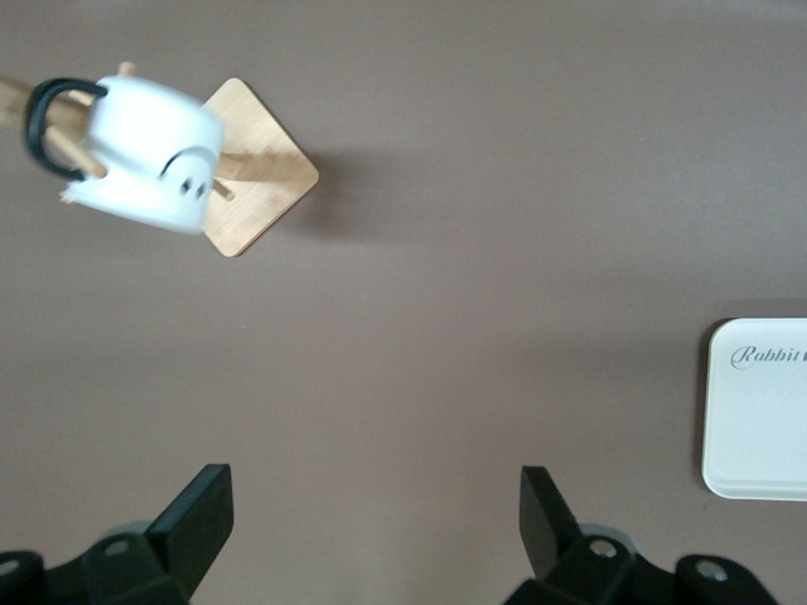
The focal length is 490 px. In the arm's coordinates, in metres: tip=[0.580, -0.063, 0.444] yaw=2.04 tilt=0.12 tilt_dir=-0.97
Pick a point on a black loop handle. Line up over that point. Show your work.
Black loop handle: at (43, 95)
Where the gripper would land: (442, 319)
Error right in the picture ≈ -0.224 m
Error up in the picture ≈ 0.182 m
Picture right, in the arm's axes = (cos(yaw), sin(yaw)) = (cos(2.04), sin(2.04)) = (-0.452, 0.892)
Picture up, in the arm's axes = (-sin(yaw), cos(yaw)) = (-0.892, -0.452)
Move = error right · picture right + error up · picture up = -0.224 · (-0.452, 0.892) + 0.182 · (-0.892, -0.452) = (-0.061, -0.282) m
Goal = tip + move = (0.580, -0.063) + (-0.061, -0.282) = (0.519, -0.345) m
Distance to move = √((-0.061)² + (-0.282)²) = 0.289 m
Lined up before moving (within 0.02 m)? 0.289 ≥ 0.02, so no
